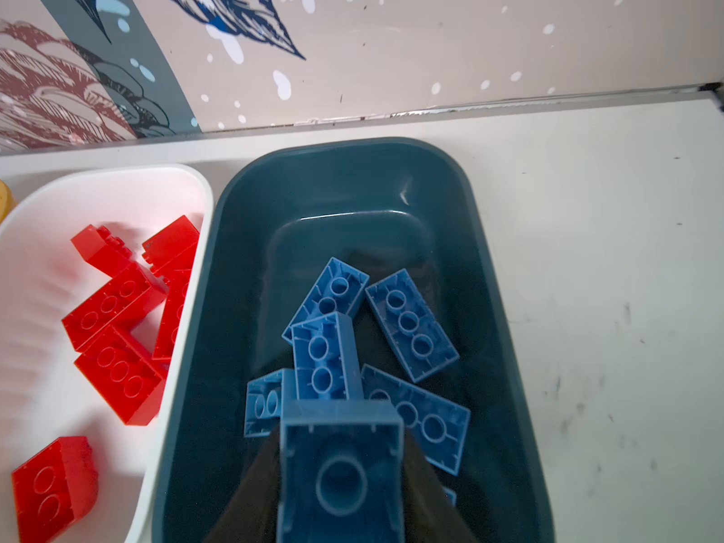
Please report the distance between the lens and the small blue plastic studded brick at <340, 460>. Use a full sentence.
From the look of it, the small blue plastic studded brick at <340, 460> is 7.2 centimetres from the camera.
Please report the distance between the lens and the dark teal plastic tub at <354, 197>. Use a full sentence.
From the look of it, the dark teal plastic tub at <354, 197> is 24.8 centimetres from the camera.
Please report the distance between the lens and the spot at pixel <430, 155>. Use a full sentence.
From the look of it, the spot at pixel <430, 155> is 20.6 centimetres from the camera.
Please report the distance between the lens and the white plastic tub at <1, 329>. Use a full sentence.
From the look of it, the white plastic tub at <1, 329> is 19.5 centimetres from the camera.
